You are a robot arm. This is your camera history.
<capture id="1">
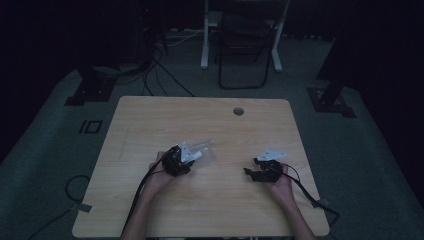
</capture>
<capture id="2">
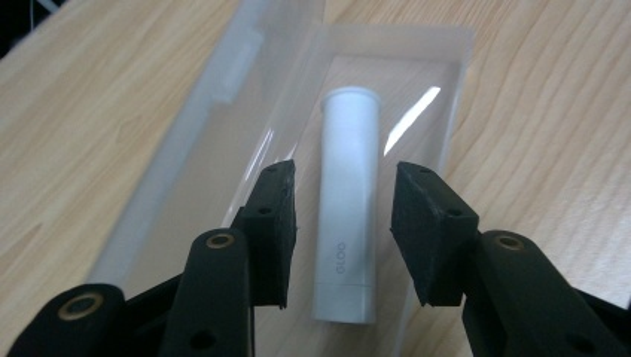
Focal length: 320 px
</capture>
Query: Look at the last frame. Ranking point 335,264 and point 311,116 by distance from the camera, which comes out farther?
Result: point 311,116
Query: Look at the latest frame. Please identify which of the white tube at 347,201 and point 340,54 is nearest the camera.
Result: the white tube at 347,201
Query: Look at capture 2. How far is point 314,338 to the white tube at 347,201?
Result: 0.055m
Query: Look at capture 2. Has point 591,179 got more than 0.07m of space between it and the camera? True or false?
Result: true
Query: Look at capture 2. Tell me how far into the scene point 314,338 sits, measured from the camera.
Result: 0.123m
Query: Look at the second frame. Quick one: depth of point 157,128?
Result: 0.194m
